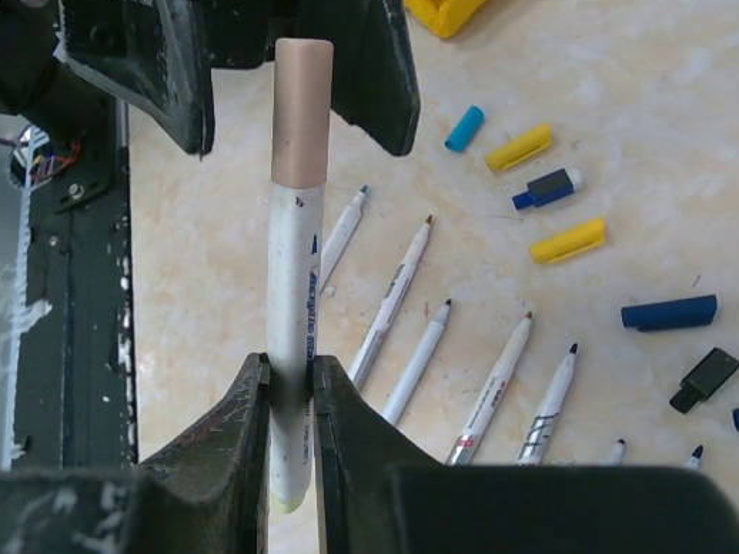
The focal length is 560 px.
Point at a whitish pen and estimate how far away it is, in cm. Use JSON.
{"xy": [293, 273], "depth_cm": 13.0}
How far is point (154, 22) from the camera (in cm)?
12.6
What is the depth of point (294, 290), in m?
0.132
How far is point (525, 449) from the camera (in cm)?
28.5
